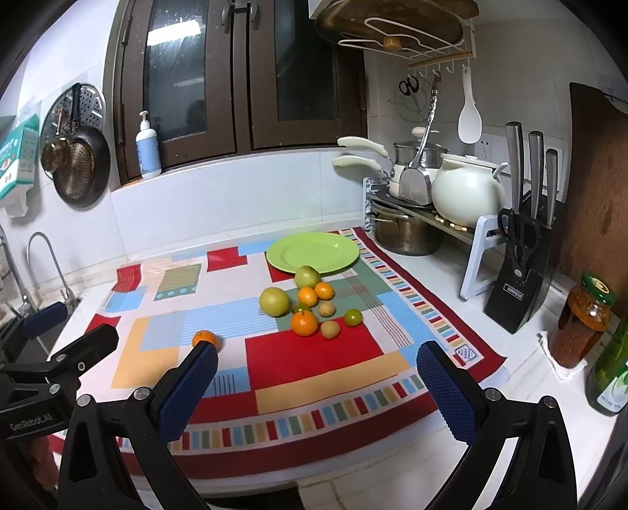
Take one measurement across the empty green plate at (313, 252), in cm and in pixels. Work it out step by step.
Real size ≈ 22.5 cm
Opposite edges: (265, 252), (359, 253)
Size in pixels = sqrt((359 - 265)^2 + (253 - 252)^2) = 94 px
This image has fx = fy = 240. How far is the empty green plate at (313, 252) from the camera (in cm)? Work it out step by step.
Distance = focal length * real size / size in pixels = 240 * 22.5 / 94 = 57.4 cm
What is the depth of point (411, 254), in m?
0.576
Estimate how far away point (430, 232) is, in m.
0.545
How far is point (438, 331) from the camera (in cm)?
34.9
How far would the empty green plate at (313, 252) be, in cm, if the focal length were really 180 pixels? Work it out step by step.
Distance = focal length * real size / size in pixels = 180 * 22.5 / 94 = 43.1 cm
